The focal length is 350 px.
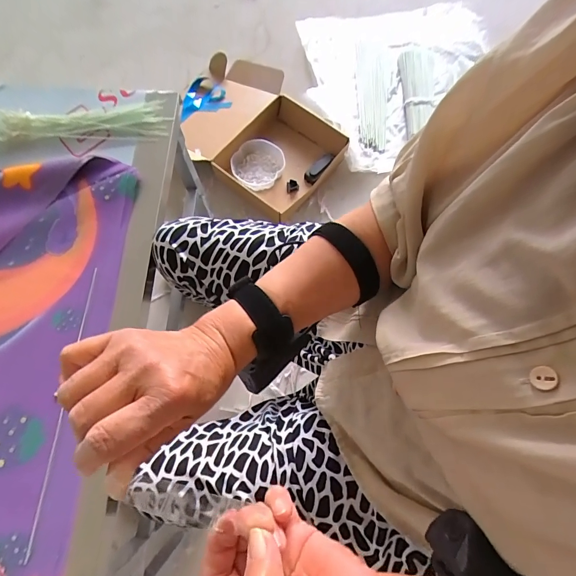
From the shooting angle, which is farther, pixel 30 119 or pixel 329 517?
pixel 30 119

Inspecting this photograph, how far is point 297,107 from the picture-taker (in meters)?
1.154

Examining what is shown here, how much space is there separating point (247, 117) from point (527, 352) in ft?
3.792

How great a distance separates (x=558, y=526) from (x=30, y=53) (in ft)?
5.960

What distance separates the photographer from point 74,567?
0.417 meters

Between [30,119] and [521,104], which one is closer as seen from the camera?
[521,104]

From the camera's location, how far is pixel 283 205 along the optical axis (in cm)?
106.3

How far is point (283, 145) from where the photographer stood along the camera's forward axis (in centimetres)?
128.4

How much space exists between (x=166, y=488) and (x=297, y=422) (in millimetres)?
163

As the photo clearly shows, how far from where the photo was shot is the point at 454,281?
217 mm

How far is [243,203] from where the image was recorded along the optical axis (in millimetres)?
1104

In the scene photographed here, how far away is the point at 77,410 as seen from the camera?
205 mm

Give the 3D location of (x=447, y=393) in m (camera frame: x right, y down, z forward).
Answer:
(0.094, 0.062, 0.209)

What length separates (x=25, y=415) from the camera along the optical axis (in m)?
0.456

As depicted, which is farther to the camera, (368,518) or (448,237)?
(368,518)

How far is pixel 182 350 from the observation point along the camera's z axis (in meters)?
0.242

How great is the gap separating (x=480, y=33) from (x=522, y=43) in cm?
132.8

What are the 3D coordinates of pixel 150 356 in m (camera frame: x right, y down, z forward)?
(-0.086, 0.043, 0.221)

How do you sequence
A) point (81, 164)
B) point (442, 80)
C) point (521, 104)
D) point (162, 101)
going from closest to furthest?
point (521, 104) → point (81, 164) → point (162, 101) → point (442, 80)

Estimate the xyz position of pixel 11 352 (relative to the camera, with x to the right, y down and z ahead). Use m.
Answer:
(-0.376, 0.087, 0.481)

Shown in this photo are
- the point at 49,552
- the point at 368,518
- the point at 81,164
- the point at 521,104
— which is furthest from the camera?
the point at 81,164

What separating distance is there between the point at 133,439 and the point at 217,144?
48.04 inches

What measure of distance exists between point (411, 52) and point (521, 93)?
1234 millimetres
